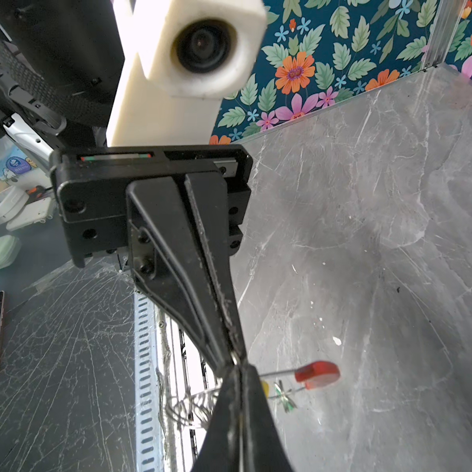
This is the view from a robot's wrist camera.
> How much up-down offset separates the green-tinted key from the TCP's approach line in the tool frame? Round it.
27 cm down
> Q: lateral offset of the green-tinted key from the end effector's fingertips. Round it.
6 cm right
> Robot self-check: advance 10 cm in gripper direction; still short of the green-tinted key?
Yes
